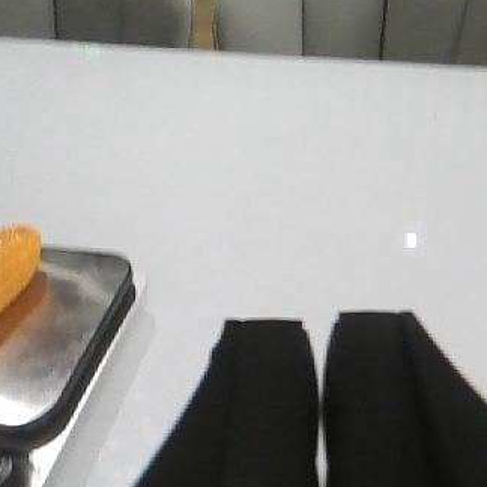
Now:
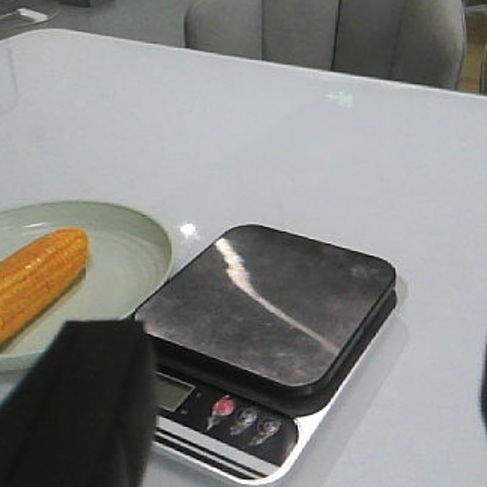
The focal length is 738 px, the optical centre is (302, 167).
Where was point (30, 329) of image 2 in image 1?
out of view
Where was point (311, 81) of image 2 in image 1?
[28, 56]
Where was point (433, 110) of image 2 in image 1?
[165, 75]
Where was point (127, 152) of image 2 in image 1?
out of view
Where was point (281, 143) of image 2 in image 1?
out of view
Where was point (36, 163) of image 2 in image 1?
out of view
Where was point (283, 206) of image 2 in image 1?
[4, 206]
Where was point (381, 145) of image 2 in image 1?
[112, 119]
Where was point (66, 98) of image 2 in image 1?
out of view
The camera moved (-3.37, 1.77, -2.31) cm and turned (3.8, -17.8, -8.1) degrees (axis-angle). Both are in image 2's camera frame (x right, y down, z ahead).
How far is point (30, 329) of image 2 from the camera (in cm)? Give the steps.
Same point in image 1: out of view, so can't triangulate
Depth by eye ≈ 50.3 cm
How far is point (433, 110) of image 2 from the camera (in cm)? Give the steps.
Same point in image 1: (165, 75)
Lens distortion: small
Without the rotation = (165, 75) rotated by (-3.8, 17.8, 8.1) degrees = (407, 123)
Shift in x = 407 − 433 = -26 px
Pixels from centre = 407 − 302 = 105 px
Depth = (focal length × move right − pixels from centre × move ahead) ÷ shift = (738 × (-3.37) − 105 × (-2.31)) ÷ (-26) = (-2487.06 − (-242.55)) ÷ (-26) = -2244.51 ÷ (-26) = 86.3 cm
